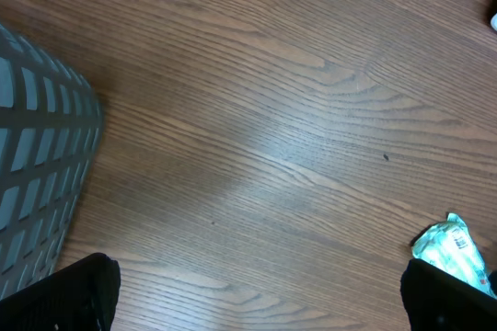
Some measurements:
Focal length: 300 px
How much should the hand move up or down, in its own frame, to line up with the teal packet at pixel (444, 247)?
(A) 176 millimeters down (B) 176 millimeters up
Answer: A
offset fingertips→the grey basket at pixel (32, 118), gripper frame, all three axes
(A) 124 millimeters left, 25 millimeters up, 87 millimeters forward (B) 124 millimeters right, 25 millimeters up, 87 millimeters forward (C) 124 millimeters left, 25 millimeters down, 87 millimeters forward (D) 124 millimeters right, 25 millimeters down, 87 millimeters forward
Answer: A
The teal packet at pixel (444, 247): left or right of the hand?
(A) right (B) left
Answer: A
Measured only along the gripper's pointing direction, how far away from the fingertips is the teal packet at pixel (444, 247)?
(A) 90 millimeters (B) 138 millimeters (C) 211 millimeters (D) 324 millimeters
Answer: C
